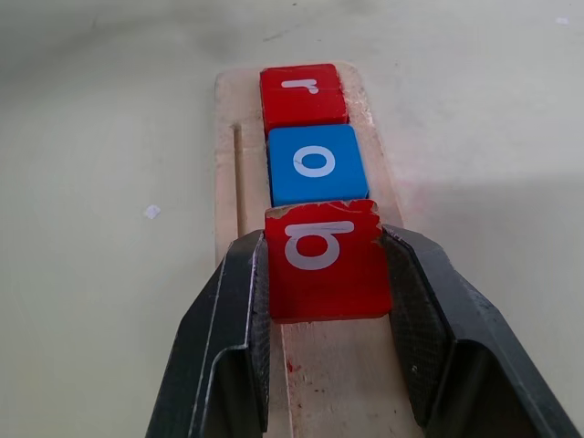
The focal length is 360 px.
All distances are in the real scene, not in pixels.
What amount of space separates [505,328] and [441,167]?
0.085 metres

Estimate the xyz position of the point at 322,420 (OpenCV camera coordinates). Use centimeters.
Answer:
(0.9, 5.1, 9.1)

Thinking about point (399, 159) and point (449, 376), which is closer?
point (449, 376)

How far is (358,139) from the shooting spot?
131 mm

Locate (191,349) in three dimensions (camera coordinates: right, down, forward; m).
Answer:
(-0.016, 0.021, 0.059)

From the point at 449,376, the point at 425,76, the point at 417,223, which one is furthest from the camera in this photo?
the point at 425,76

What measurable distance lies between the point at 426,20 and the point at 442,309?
0.542 feet

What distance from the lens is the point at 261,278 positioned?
8.1 centimetres

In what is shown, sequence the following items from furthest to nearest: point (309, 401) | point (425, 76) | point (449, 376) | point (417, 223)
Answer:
point (425, 76), point (417, 223), point (309, 401), point (449, 376)

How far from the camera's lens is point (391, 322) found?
0.288 feet

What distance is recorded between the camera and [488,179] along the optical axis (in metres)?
0.130

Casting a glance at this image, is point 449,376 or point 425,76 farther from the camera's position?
point 425,76

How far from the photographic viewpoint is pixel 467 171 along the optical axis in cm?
13.2

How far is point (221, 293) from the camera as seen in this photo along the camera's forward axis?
0.069 metres

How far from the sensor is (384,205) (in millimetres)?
118

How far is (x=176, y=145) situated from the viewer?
0.452ft

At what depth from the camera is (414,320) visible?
71 mm

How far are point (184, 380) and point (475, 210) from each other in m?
0.110

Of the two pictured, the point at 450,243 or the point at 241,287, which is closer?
the point at 241,287

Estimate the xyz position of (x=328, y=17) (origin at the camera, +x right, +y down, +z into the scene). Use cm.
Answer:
(2.0, -9.9, 17.7)

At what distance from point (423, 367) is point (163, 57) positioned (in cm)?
16.1
